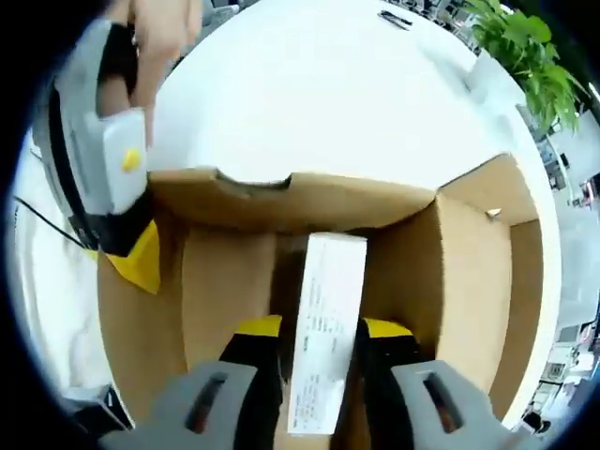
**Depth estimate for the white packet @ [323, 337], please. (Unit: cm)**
8.2 cm.

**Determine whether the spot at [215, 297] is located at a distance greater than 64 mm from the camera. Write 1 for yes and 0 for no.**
1

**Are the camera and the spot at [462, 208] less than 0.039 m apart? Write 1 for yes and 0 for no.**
0

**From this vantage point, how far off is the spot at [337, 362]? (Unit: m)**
0.080 m.

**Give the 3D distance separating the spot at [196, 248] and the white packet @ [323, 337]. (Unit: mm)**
117 mm.

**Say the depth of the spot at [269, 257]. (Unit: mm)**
144 mm.

